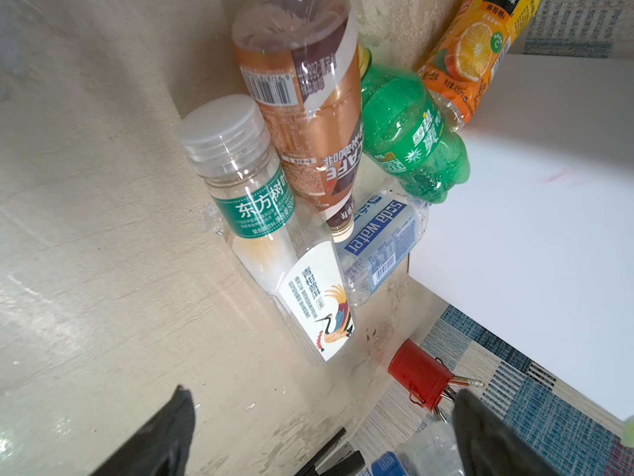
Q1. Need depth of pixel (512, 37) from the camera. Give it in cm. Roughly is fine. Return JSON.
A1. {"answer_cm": 25}

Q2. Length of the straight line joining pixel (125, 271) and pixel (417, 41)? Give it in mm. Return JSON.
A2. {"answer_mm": 283}

